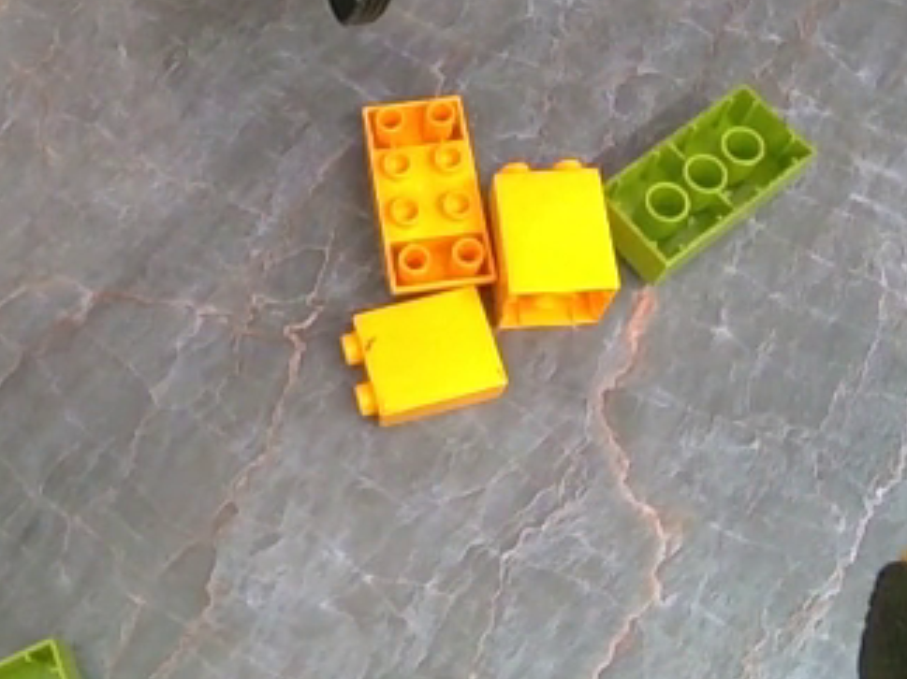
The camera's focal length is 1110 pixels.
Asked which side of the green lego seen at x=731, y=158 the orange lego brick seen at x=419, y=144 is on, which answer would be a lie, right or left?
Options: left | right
right
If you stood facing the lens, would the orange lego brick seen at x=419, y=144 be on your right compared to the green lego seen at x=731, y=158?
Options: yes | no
yes
